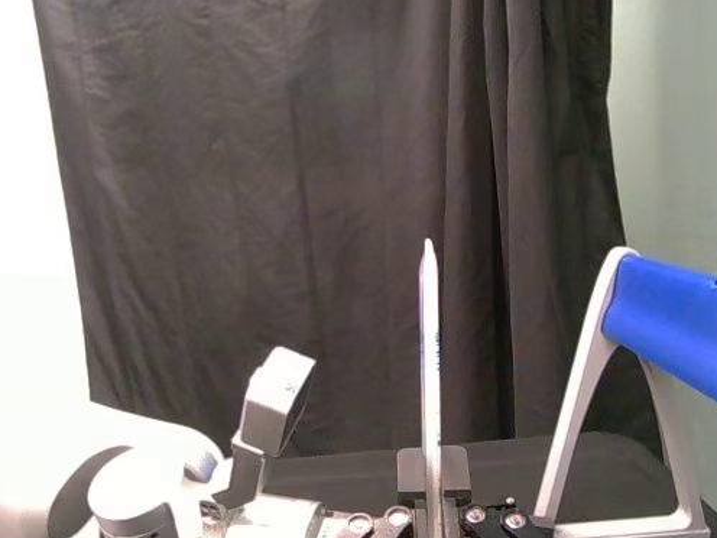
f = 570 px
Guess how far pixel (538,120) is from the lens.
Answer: around 85.1 cm
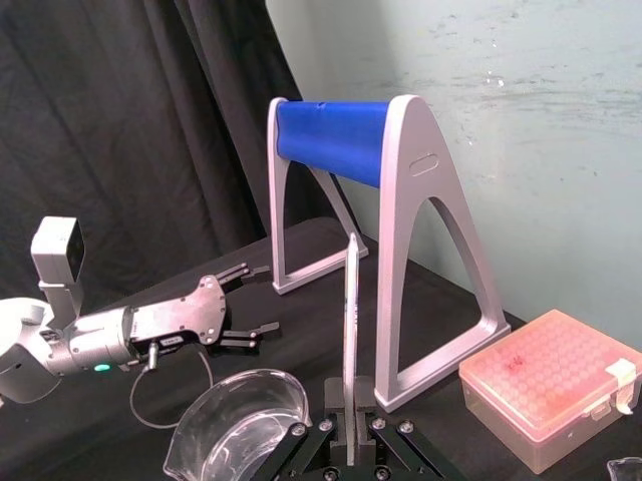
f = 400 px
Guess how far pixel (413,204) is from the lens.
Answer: around 31.4 cm
